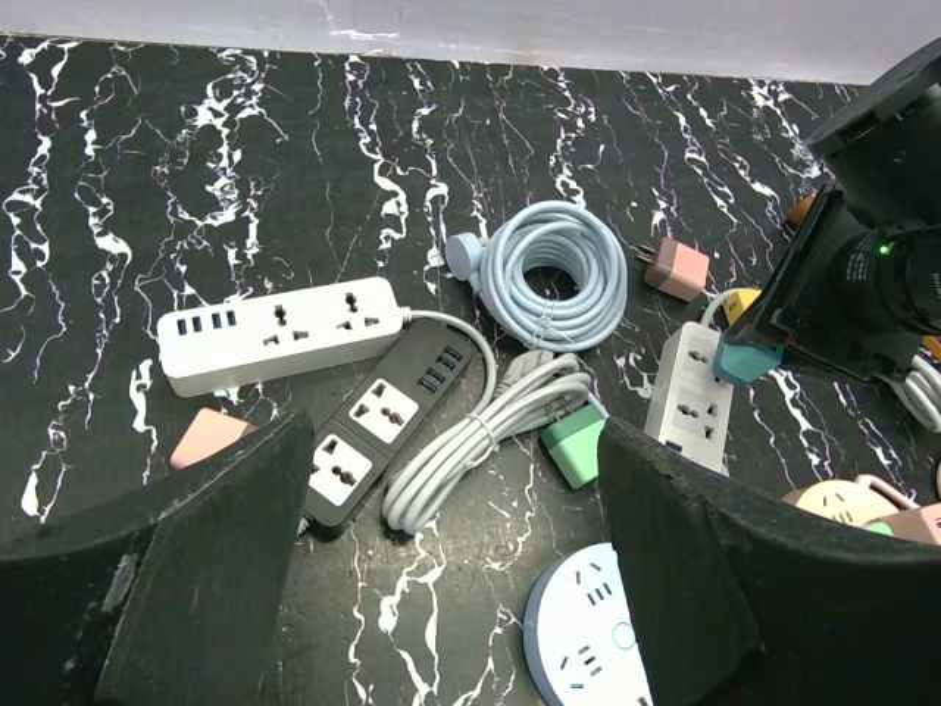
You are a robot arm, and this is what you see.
> For someone behind the camera facing the same way, is the white power strip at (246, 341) on their right-hand side?
No
> If you're looking at the green adapter in the image and want to look at the white power strip next, which way do you shift your gaze, left or right?
Left
